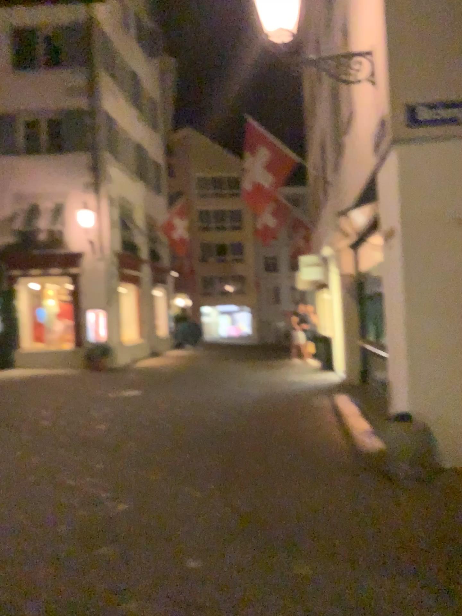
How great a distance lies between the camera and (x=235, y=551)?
3273 mm

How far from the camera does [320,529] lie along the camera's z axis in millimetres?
3527

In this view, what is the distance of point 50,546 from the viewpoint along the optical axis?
341 cm

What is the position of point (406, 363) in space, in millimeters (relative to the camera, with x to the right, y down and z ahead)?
(1620, 569, 4781)

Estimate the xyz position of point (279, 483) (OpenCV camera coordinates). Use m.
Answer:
(0.41, 1.54, 4.39)

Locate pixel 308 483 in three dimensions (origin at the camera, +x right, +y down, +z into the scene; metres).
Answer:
(0.65, 1.52, 4.36)

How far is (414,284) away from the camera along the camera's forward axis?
4750 mm

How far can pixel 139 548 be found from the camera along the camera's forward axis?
3.34 m

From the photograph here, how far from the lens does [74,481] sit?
4.62 metres

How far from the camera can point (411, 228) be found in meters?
4.84

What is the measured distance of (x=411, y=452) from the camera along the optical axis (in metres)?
4.55

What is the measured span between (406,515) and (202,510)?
148 centimetres

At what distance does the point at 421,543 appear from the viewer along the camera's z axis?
3301mm

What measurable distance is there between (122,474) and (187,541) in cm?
152
